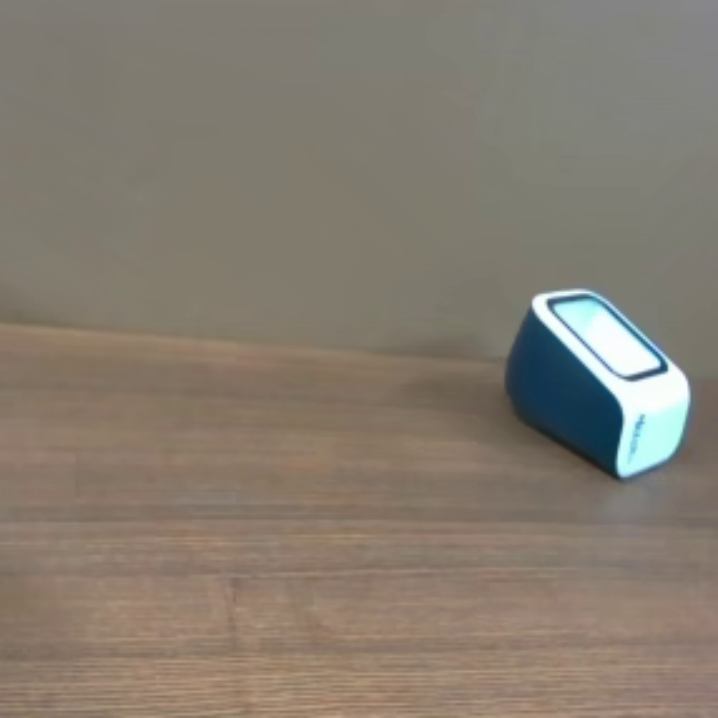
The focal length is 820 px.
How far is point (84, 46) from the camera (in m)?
0.507
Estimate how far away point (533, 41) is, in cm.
55.4
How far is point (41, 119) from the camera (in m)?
0.525
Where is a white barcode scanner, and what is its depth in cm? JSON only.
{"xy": [598, 390], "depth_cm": 53.3}
